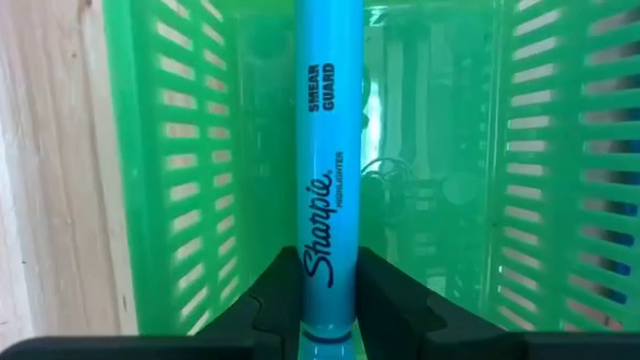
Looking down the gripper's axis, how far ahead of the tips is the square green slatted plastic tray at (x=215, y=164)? Around 0.9 inches to go.
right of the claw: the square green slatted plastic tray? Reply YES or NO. NO
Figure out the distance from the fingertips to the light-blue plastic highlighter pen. Around 1.3 inches, I'd say.
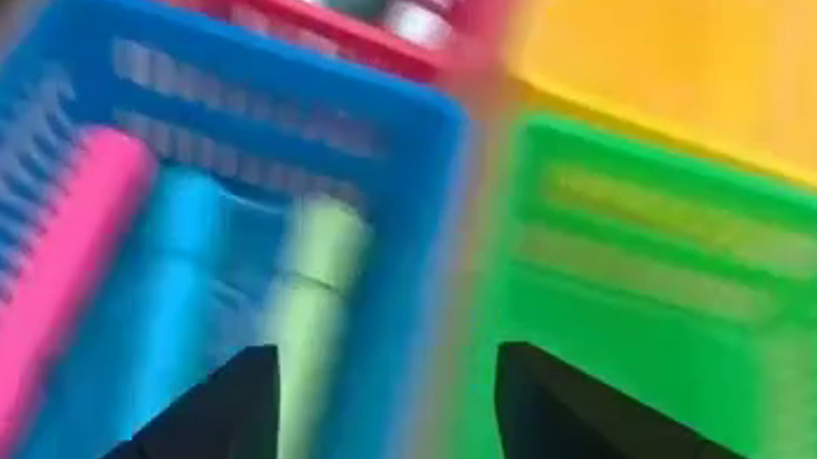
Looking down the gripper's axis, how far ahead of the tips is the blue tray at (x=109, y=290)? Around 3.9 inches to go.
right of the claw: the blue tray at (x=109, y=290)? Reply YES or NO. NO
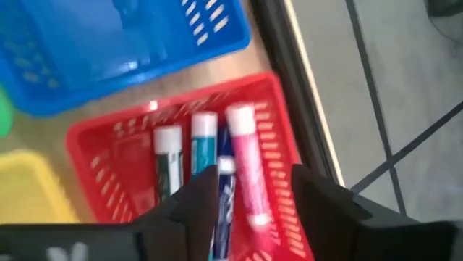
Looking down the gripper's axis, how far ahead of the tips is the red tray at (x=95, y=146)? Around 0.6 inches to go.
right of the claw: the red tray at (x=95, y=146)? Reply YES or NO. NO
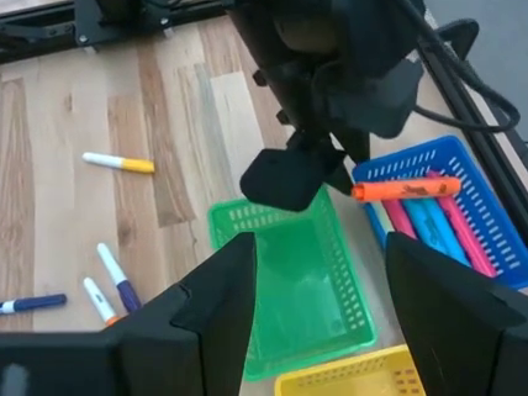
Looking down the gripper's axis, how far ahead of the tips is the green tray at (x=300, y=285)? Around 9.2 inches to go.
